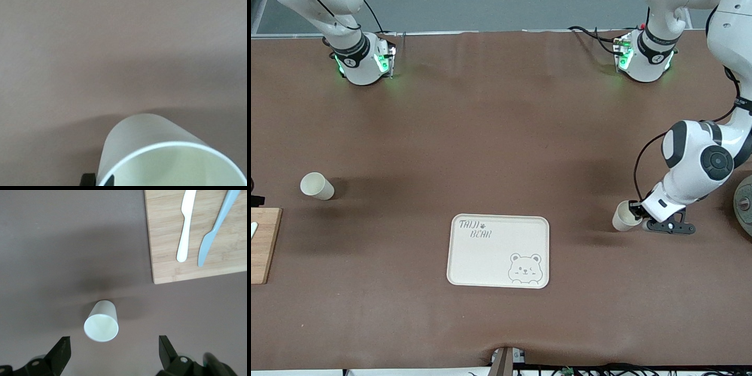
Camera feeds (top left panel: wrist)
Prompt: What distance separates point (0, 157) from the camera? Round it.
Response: In this image, the depth of point (0, 157) is roughly 22 cm.

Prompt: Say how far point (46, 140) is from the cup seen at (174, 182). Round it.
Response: The distance separating point (46, 140) and the cup seen at (174, 182) is roughly 10 cm.

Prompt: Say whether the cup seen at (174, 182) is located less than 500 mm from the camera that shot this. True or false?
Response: True

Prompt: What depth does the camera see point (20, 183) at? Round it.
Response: Point (20, 183) has a depth from the camera of 23 cm.

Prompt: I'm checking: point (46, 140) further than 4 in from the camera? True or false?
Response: True

